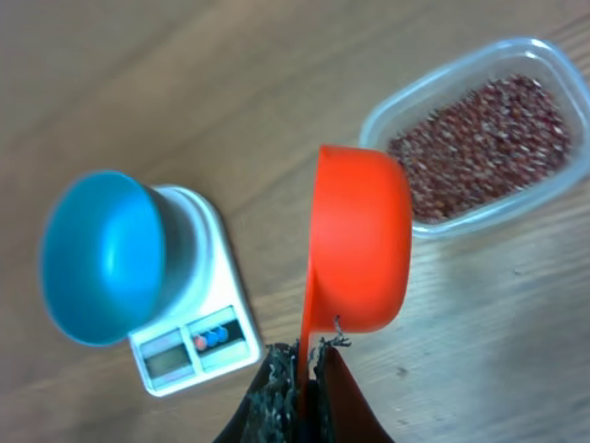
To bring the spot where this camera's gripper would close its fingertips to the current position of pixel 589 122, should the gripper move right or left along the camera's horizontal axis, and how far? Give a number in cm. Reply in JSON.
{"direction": "right", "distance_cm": 19.2}

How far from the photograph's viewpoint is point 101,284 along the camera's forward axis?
18.06 inches

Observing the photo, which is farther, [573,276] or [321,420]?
[573,276]

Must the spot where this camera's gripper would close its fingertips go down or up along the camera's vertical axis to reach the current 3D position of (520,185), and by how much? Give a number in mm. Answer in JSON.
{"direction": "up", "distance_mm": 62}

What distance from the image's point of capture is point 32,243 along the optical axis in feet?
1.996

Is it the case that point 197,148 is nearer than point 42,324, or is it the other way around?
point 197,148

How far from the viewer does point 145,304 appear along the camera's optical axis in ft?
1.439

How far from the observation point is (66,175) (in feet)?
1.941

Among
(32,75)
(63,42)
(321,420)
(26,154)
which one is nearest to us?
(321,420)

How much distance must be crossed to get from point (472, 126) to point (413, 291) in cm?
15.1

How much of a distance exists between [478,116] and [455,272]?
133 millimetres

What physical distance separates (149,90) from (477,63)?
0.416m

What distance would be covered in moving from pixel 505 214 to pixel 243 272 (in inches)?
10.60

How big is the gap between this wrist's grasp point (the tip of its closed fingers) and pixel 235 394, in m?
0.370

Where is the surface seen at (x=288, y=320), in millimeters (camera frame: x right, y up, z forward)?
(-6, -101, 409)

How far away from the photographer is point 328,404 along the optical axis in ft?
0.212

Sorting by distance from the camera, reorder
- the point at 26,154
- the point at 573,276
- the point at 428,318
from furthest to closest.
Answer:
the point at 26,154 > the point at 428,318 > the point at 573,276

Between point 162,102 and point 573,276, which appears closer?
point 573,276

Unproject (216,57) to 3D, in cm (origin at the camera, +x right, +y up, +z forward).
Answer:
(-9.5, 20.1, 49.2)

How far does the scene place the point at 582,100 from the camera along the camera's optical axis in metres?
0.255

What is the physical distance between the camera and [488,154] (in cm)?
29.9

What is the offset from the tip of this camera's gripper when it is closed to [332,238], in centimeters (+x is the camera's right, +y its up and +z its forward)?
(0.4, 3.1, -0.4)

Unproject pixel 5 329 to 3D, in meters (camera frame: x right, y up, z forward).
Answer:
(-0.429, -0.160, 0.611)

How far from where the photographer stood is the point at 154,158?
51.9 cm

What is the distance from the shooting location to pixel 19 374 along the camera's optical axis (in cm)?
58.6

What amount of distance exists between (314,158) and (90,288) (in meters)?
0.285

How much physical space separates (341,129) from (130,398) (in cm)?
40.0
